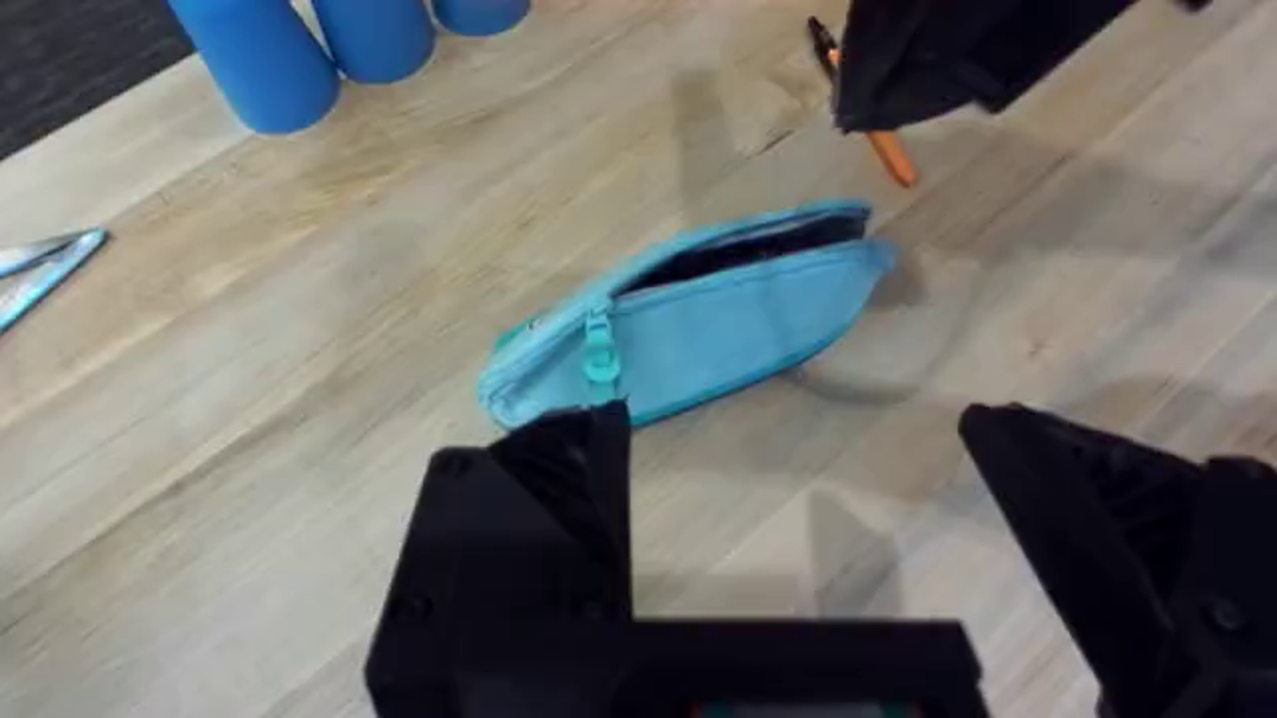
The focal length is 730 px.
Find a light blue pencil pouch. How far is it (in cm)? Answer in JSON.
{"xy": [743, 296], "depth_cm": 36.4}
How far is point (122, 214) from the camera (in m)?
0.473
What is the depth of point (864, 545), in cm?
40.3
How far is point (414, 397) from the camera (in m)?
0.432
